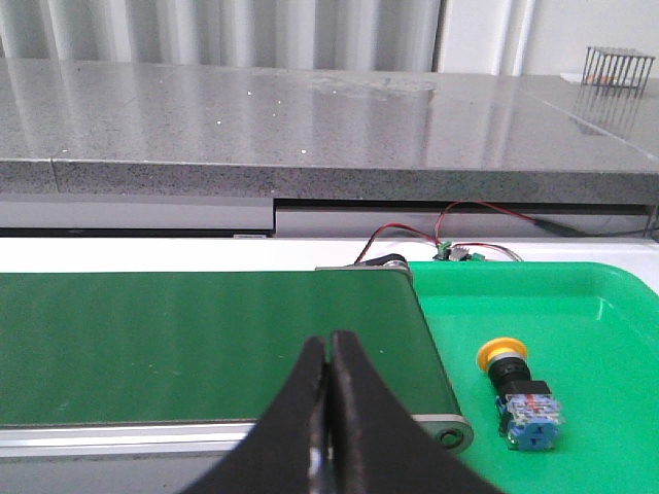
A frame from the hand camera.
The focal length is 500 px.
from the fingertips, is the green tray near column 584, row 318 under 20cm away
Reply YES or NO.

NO

